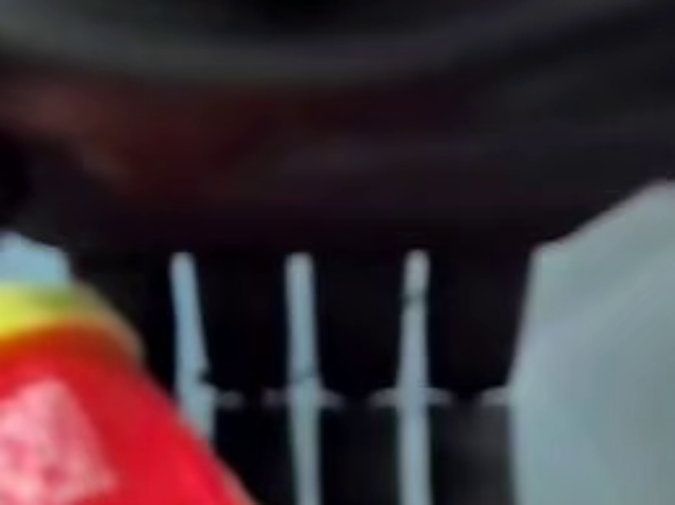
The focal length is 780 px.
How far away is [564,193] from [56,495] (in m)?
0.058

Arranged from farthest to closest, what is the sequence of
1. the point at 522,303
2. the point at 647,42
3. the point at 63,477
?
the point at 522,303
the point at 63,477
the point at 647,42

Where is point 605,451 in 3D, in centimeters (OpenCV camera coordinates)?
(9.4, 6.9, 26.8)

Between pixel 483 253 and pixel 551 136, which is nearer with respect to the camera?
pixel 551 136

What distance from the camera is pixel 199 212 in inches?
2.97

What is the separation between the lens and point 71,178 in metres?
0.069

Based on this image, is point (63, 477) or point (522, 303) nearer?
point (63, 477)

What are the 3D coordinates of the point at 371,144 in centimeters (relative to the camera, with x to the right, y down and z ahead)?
(0.3, -0.8, 6.2)

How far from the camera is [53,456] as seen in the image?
8.1 centimetres

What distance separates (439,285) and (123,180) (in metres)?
0.051

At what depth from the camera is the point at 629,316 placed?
28.2 cm

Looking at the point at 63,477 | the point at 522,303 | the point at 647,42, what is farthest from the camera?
the point at 522,303

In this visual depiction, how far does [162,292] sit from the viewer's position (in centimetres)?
11.2

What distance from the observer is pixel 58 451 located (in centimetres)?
8.1

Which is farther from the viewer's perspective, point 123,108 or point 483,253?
point 483,253

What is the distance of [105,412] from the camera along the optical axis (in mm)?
85

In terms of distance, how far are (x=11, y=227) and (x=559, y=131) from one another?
5.0 centimetres

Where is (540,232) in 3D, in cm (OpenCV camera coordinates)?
(2.0, -0.2, 8.0)

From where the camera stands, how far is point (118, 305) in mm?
107

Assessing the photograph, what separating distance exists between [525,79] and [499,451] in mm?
74

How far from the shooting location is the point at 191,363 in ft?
0.415

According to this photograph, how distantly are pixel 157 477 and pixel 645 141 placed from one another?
5.7cm
